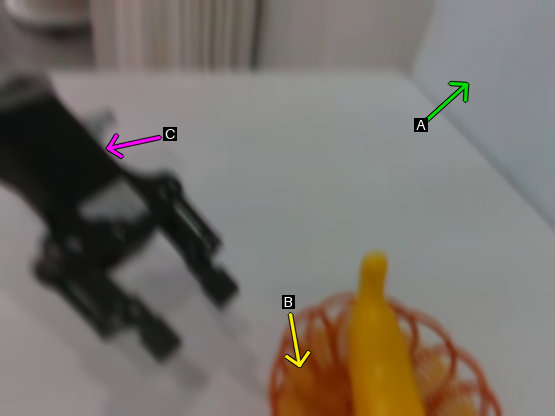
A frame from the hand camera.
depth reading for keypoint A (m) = 0.573
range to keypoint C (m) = 0.460
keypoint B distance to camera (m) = 0.299
